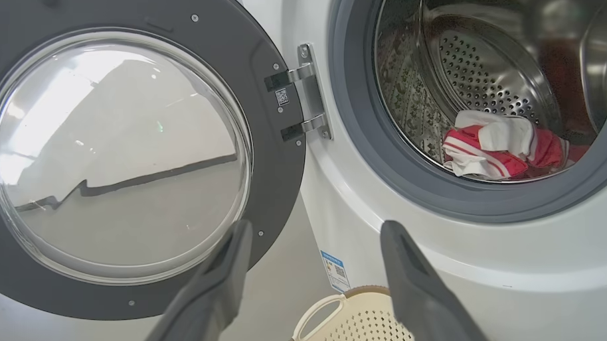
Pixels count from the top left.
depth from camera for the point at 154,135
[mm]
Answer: About 355mm.
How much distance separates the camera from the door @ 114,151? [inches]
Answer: Approximately 13.4in.
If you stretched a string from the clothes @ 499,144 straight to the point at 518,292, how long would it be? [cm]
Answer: approx 17.7cm
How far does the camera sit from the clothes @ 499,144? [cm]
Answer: 40.1cm from the camera.
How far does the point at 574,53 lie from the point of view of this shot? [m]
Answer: Roughly 0.462m.
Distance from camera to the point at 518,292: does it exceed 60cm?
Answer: no
